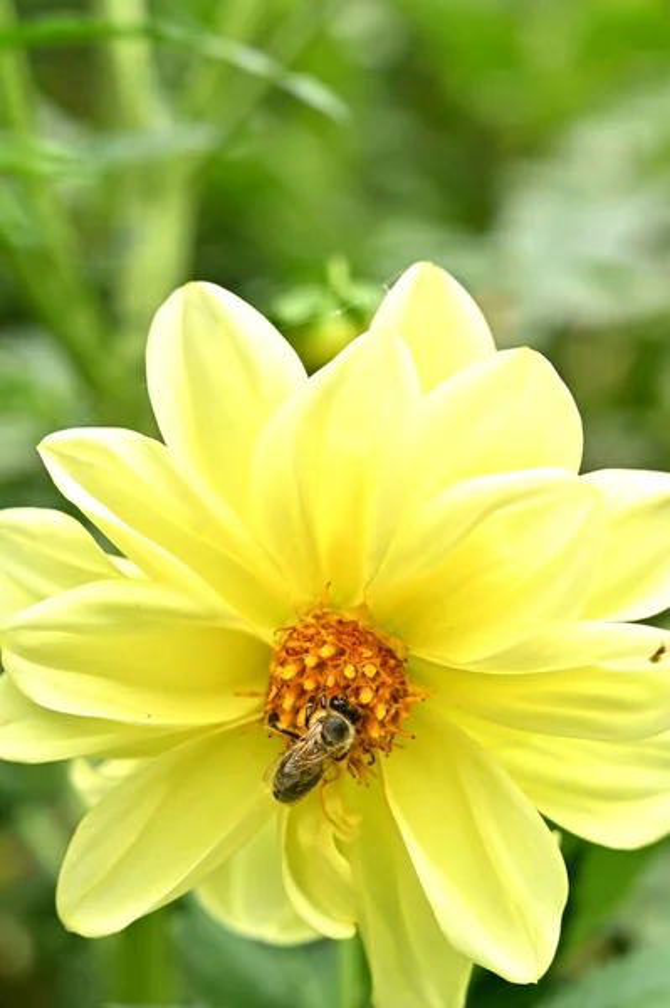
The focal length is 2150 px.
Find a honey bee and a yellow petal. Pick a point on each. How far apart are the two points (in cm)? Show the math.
Honey bee: at (313, 748), depth ≈ 22.7 cm
Yellow petal: at (338, 471), depth ≈ 22.7 cm
Offset in the image plane ≈ 2.9 cm
Depth offset = 22.7 - 22.7 = 0.0 cm
Total distance = √(offset in the image plane² + depth offset²) = √(2.9² + 0.0²) = 2.9 cm
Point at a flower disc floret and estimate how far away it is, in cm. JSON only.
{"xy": [341, 674], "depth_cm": 23.7}
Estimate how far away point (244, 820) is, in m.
0.230
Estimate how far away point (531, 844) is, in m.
0.221
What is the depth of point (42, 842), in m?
0.347
